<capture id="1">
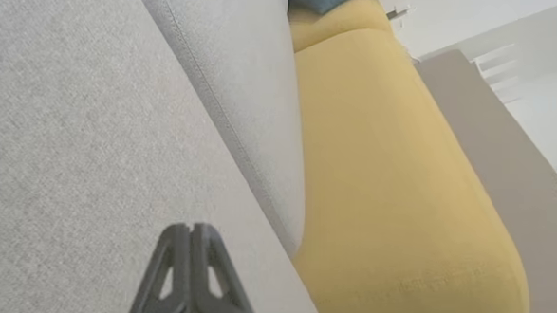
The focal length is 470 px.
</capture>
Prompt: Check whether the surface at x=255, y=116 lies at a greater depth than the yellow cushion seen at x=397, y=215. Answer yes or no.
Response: No

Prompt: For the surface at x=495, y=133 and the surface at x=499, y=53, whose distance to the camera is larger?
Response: The surface at x=499, y=53

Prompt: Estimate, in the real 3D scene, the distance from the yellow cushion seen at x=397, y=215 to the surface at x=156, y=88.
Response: 0.668 metres

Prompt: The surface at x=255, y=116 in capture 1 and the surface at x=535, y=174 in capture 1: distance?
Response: 0.909 metres

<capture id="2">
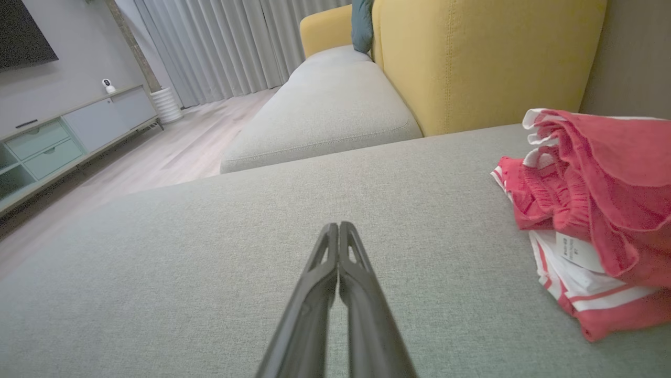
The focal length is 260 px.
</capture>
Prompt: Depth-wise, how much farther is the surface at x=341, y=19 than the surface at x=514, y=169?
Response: 2.087 metres

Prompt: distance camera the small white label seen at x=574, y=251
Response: 0.188 metres

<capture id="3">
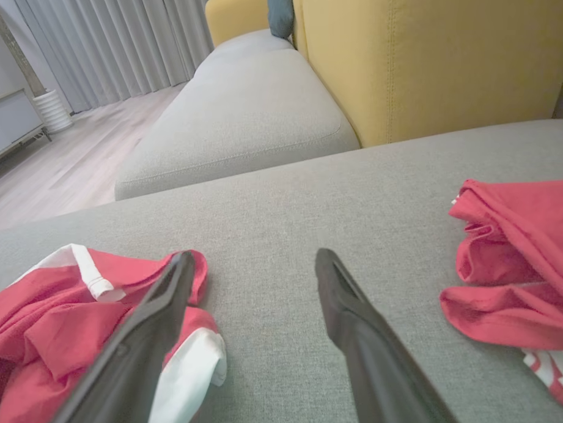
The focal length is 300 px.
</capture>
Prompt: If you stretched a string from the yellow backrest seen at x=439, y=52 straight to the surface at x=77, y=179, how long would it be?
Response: 1.901 metres

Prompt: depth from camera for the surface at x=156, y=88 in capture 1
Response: 0.348 metres

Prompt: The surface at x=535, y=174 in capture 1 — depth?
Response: 1.319 metres

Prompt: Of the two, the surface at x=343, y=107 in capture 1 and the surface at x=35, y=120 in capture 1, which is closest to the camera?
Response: The surface at x=35, y=120 in capture 1

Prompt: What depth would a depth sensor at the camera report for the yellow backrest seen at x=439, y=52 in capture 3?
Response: 0.483 metres

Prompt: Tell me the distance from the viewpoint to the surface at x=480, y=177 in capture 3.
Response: 0.330 metres

